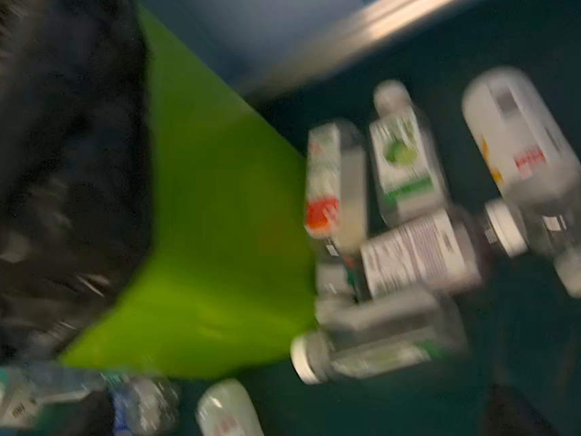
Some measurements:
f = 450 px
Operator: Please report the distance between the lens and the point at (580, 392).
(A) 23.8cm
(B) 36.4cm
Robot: (B) 36.4cm
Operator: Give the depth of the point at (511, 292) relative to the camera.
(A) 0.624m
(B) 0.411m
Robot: (B) 0.411m
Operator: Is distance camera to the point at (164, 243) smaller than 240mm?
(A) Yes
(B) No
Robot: (B) No
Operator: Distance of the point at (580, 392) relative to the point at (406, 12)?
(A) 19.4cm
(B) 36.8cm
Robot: (B) 36.8cm
